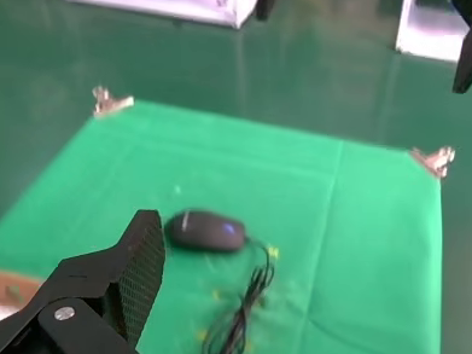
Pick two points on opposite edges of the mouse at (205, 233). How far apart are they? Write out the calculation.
Actual span ≈ 5.2 cm
Edge pixels: (203, 250), (208, 212)
Span in the image = √((208 − 203)² + (250 − 212)²) = 38 px
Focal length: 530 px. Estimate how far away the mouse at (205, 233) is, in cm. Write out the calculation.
Depth = focal length × actual span ÷ span in the image = 530 × 5.2 ÷ 38 = 72.5 cm
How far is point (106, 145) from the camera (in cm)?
84.8
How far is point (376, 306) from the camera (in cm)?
64.1
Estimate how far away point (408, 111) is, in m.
2.178
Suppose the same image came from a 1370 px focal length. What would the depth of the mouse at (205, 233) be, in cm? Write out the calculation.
Depth = focal length × actual span ÷ span in the image = 1370 × 5.2 ÷ 38 = 187.5 cm
